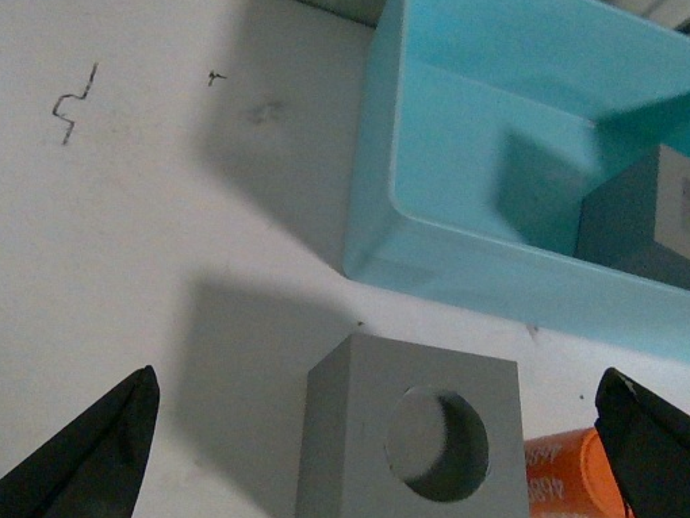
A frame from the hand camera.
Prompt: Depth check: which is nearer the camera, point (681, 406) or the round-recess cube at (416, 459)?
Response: the round-recess cube at (416, 459)

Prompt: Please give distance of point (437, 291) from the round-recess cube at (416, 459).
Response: 0.129 meters

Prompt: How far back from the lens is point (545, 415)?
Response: 0.364 meters

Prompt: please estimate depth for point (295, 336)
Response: 0.332 meters

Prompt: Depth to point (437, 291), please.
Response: 0.351 meters

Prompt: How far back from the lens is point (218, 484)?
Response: 0.282 meters

